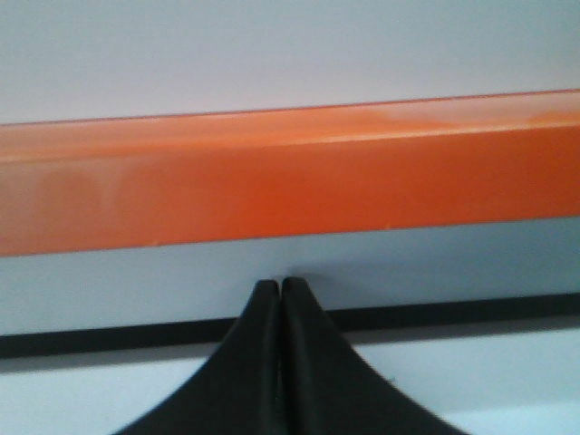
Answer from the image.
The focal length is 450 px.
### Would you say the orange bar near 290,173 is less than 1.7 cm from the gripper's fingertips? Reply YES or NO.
NO

